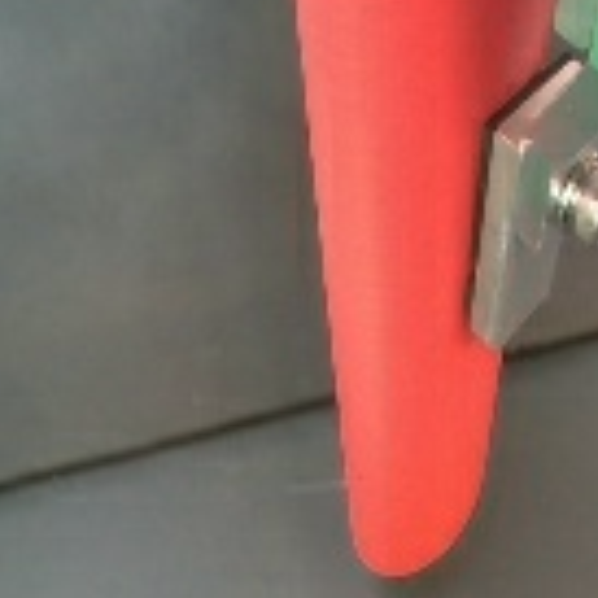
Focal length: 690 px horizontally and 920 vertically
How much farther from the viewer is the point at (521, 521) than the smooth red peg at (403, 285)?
4.5 in
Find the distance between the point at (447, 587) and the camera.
9.6 in
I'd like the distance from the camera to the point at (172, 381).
11.0 in
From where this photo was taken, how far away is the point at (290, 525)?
10.4 in
